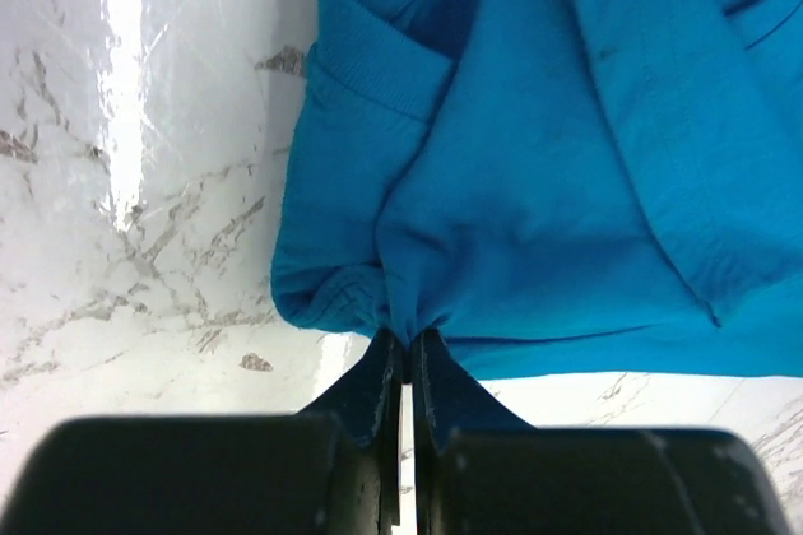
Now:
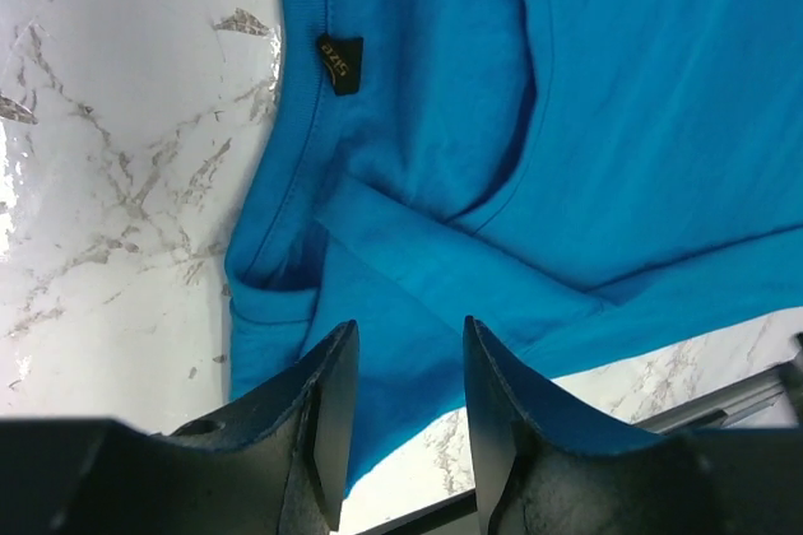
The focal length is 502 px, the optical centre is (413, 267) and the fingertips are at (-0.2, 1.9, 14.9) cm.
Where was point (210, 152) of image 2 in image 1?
[239, 210]
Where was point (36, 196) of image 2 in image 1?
[33, 242]
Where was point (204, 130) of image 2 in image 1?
[233, 185]
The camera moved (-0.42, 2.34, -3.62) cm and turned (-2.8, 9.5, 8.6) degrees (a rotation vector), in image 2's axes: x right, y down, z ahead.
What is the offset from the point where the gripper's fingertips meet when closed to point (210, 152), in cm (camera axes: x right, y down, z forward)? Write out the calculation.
In image 1: (239, 210)
Lens distortion: small
Corrected for the turn = (239, 210) rotated by (2.8, -9.5, -8.6) degrees = (129, 215)
Parallax in x = 129 - 210 = -81 px
Pixels from centre = 129 - 413 = -284 px
Depth = (focal length * move right - pixels from centre * move ahead) / parallax = (502 * (-0.42) - (-284) * (-3.62)) / (-81) = (-210.84 - 1028.08) / (-81) = -1238.92 / (-81) = 15.3 cm
Right of the camera = (x - centre x) * depth / focal length = (210 - 413) * 15.3 / 502 = -6.2 cm
Down from the camera = (y - centre y) * depth / focal length = (152 - 267) * 15.3 / 502 = -3.5 cm
From the fingertips = (right, down, depth) - fingertips = (-6.2, -3.5, 15.3) - (-0.2, 1.9, 14.9) = (-6.0, -5.4, 0.4) cm
Between the fingers? no
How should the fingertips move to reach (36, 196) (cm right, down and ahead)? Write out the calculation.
In image 1: (33, 242)
Lens distortion: small
Corrected for the turn = (33, 242) rotated by (2.8, -9.5, -8.6) degrees = (-120, 285)
Parallax in x = -120 - 36 = -156 px
Pixels from centre = -120 - 413 = -533 px
Depth = (focal length * move right - pixels from centre * move ahead) / parallax = (502 * (-0.42) - (-533) * (-3.62)) / (-156) = (-210.84 - 1929.46) / (-156) = -2140.3 / (-156) = 13.7 cm
Right of the camera: about -10.5 cm
Down from the camera: about -2.0 cm
From the fingertips = (right, down, depth) - fingertips = (-10.5, -2.0, 13.7) - (-0.2, 1.9, 14.9) = (-10.3, -3.9, -1.2) cm
Between the fingers? no
